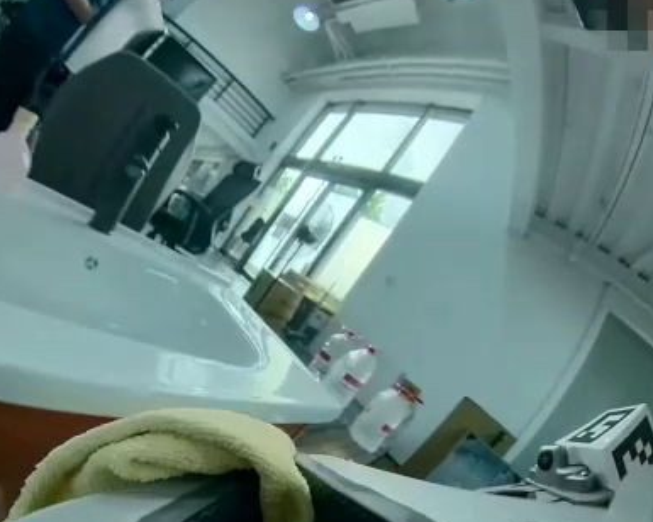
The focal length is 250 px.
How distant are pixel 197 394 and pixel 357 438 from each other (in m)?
1.89

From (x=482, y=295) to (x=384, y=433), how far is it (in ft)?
5.52

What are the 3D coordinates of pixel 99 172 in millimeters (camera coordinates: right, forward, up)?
(-570, 525, 276)

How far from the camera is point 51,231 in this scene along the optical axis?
216 millimetres

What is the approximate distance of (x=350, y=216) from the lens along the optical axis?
13.273 feet

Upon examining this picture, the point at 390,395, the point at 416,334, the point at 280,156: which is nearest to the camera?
the point at 390,395

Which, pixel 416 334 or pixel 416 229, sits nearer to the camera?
pixel 416 334

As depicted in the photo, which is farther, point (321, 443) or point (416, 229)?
point (416, 229)

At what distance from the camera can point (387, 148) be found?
14.439 feet

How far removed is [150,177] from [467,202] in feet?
10.55

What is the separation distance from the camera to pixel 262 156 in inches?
221.18

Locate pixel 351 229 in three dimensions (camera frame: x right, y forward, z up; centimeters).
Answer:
(37.7, 394.5, 46.7)

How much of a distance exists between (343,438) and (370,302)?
5.482 ft

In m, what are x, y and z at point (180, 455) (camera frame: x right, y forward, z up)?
(-0.043, 0.054, -0.058)

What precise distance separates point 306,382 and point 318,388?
22mm

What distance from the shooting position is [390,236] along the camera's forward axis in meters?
3.25

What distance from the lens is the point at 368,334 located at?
2763 mm

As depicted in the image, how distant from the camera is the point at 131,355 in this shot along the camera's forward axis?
13.0cm

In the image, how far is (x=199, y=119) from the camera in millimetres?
638

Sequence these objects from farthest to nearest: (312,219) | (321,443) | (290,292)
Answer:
1. (312,219)
2. (290,292)
3. (321,443)

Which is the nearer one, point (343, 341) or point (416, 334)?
point (343, 341)

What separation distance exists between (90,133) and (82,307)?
1.761 ft

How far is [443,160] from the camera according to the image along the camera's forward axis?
345.0cm
